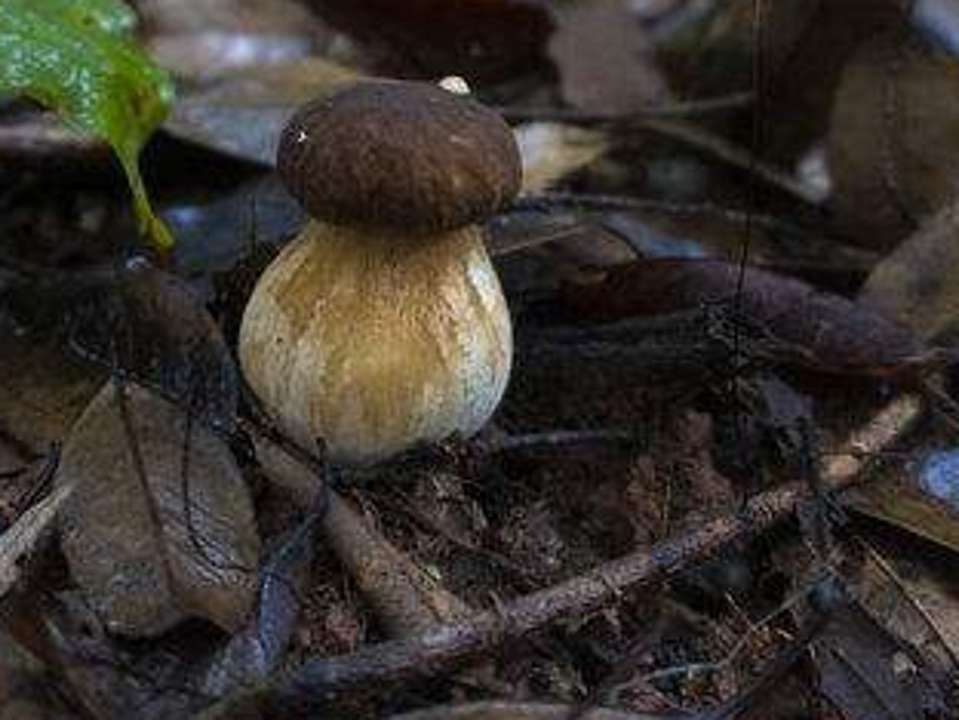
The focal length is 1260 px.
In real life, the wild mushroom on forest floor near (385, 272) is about 7.8 cm long.
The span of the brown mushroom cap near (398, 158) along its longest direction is 4.8 cm.
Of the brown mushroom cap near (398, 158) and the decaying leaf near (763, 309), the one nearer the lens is the brown mushroom cap.
